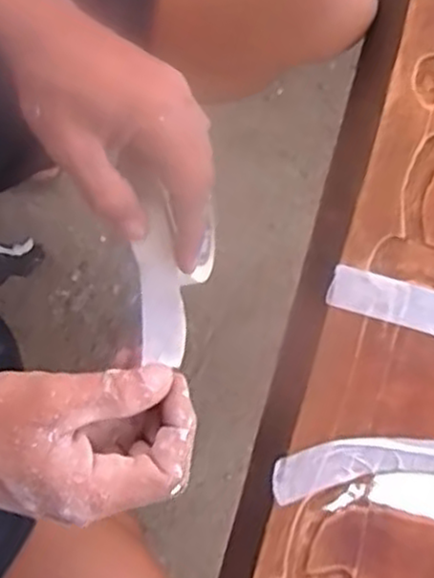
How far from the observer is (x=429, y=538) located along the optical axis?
44.4cm

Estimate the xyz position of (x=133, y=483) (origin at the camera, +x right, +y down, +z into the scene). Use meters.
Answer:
(-0.039, 0.085, 0.349)

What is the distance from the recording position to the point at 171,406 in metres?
0.367

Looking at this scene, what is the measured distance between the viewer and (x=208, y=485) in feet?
2.514

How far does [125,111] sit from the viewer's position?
1.076 feet

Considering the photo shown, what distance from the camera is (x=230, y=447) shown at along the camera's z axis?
78.0cm

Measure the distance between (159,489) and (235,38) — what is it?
0.800 feet

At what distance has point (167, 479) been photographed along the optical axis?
1.153 ft

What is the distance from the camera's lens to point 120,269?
2.558ft

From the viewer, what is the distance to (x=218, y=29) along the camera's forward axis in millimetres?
392

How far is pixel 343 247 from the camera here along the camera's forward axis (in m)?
0.413

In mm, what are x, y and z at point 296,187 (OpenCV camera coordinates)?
(90, -118, 784)

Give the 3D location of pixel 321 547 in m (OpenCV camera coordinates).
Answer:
(0.060, 0.143, 0.450)
